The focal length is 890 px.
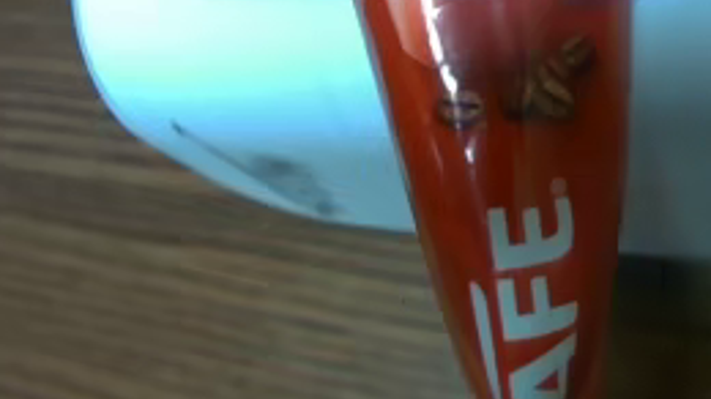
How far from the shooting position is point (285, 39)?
3.55 inches

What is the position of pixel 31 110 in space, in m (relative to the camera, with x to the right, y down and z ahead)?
(-0.062, -0.018, 0.188)

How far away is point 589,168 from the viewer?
0.236ft

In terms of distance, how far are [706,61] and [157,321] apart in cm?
12.3

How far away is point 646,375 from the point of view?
13.4cm

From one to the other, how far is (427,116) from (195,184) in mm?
105

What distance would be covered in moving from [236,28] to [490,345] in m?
0.041

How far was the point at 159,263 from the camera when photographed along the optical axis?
0.172m

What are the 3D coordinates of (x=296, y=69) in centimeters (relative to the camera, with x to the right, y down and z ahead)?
(-0.6, -1.3, 9.1)

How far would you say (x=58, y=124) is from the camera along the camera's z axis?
7.29 inches

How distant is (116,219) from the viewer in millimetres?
177

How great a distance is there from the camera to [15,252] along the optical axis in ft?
0.610

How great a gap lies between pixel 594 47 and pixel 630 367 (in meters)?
0.080

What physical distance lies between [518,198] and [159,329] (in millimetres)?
113

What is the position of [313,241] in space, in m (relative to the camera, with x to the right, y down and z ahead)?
(-0.007, 0.007, 0.160)

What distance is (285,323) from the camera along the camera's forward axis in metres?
0.161

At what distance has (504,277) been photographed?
0.073 meters

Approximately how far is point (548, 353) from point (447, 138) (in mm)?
21
